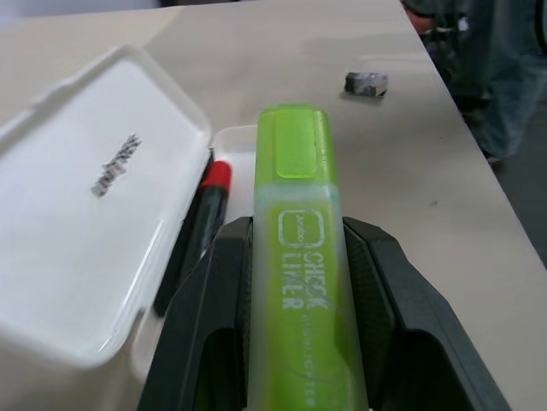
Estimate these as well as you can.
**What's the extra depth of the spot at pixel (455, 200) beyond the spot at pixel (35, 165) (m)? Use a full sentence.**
In this image, the spot at pixel (455, 200) is behind the spot at pixel (35, 165) by roughly 0.066 m.

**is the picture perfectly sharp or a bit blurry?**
a bit blurry

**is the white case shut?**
no, its lid is open.

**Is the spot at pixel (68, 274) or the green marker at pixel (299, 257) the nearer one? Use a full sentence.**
Of the two, the spot at pixel (68, 274) and the green marker at pixel (299, 257), the one nearest the camera is the green marker at pixel (299, 257).

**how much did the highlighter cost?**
the photo can't tell you what it cost.

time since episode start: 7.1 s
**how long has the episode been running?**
7.1 seconds

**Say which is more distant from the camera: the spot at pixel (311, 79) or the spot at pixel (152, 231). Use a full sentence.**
Between the spot at pixel (152, 231) and the spot at pixel (311, 79), the one that lies farther from the camera is the spot at pixel (311, 79).

